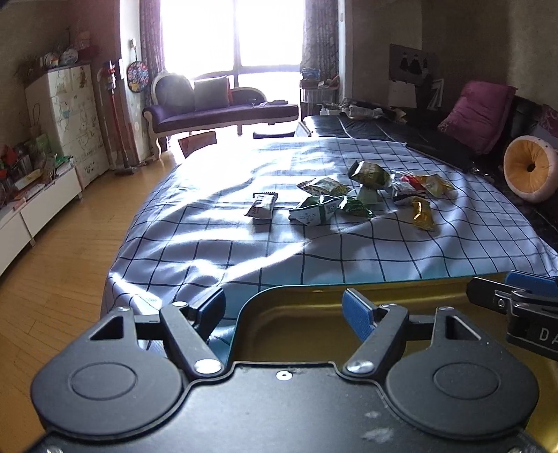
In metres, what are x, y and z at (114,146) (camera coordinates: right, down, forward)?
(-1.769, -0.851, 2.172)

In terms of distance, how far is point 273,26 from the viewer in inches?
90.20

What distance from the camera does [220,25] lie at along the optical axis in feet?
7.33

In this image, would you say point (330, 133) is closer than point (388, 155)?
No

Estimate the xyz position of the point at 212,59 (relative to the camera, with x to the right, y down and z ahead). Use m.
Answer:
(-0.864, -1.980, 2.500)

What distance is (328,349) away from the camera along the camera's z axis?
20.1 cm

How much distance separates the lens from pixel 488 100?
1284mm

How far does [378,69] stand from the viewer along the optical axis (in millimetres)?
1905

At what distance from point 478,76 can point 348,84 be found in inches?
48.71

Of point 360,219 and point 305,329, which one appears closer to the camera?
point 305,329

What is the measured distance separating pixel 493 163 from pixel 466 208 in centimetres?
142.4

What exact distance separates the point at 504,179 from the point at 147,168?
2.87 meters

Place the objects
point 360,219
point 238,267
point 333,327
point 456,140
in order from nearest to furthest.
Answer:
point 333,327 < point 238,267 < point 360,219 < point 456,140

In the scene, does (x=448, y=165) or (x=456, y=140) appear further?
(x=456, y=140)

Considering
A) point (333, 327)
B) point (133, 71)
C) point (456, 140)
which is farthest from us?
point (133, 71)

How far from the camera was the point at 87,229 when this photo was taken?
4.667ft

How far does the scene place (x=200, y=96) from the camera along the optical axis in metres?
2.51

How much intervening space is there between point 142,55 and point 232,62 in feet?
3.50

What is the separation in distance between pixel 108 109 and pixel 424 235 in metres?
2.81

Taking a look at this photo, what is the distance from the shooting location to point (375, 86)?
1.99 meters

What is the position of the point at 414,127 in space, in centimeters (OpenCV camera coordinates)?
(96.7, -76.6, 170.0)

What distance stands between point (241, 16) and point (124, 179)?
7.205ft

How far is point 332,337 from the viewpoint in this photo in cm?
21.0
